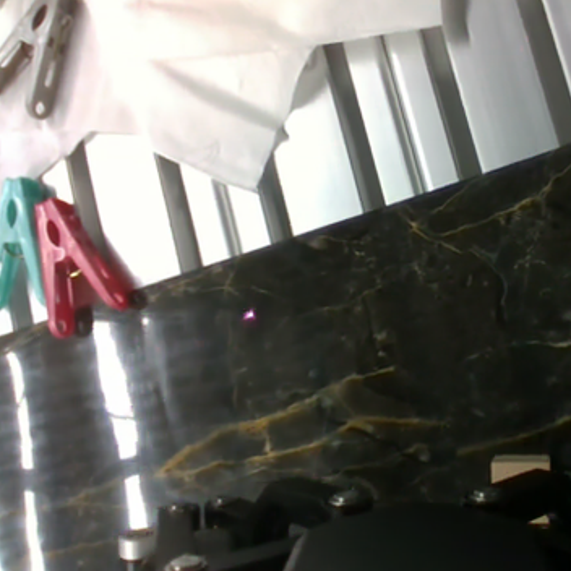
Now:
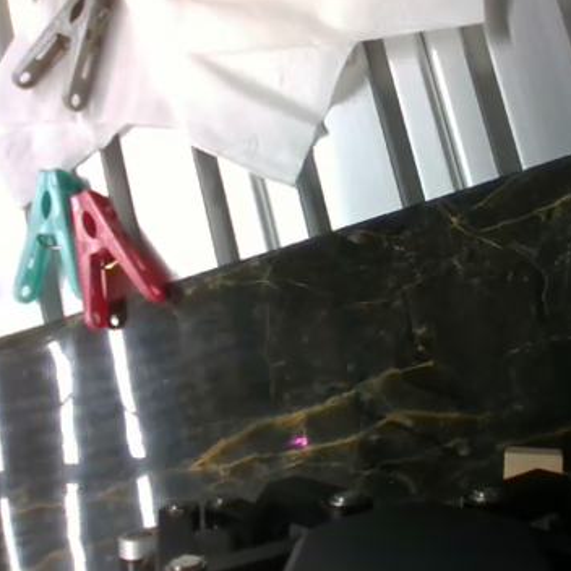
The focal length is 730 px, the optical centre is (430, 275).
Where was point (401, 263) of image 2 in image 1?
[361, 269]
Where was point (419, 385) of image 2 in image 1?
[379, 390]
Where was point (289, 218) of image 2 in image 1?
[251, 223]
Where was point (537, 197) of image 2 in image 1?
[497, 200]
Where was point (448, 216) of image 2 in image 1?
[408, 221]
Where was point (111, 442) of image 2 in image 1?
[79, 448]
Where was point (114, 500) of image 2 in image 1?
[84, 505]
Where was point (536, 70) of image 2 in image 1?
[496, 72]
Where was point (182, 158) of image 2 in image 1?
[145, 164]
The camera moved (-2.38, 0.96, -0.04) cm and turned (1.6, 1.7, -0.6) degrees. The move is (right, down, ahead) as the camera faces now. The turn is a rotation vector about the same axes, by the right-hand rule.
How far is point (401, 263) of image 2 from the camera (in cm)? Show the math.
In image 1: (361, 269)
Lens distortion: small
Corrected for the turn = (361, 269) rotated by (-1.6, -1.7, 0.6) degrees = (339, 289)
Shift in x = 339 − 401 = -62 px
Pixels from centre = 339 − 430 = -91 px
Depth = (focal length × move right − pixels from centre × move ahead) ÷ shift = (730 × (-2.38) − (-91) × (-0.04)) ÷ (-62) = (-1737.4 − 3.64) ÷ (-62) = -1741.04 ÷ (-62) = 28.1 cm
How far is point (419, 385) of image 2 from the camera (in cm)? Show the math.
In image 1: (379, 390)
Lens distortion: small
Corrected for the turn = (379, 390) rotated by (-1.6, -1.7, 0.6) degrees = (356, 411)
Shift in x = 356 − 419 = -63 px
Pixels from centre = 356 − 430 = -74 px
Depth = (focal length × move right − pixels from centre × move ahead) ÷ shift = (730 × (-2.38) − (-74) × (-0.04)) ÷ (-63) = (-1737.4 − 2.96) ÷ (-63) = -1740.36 ÷ (-63) = 27.6 cm
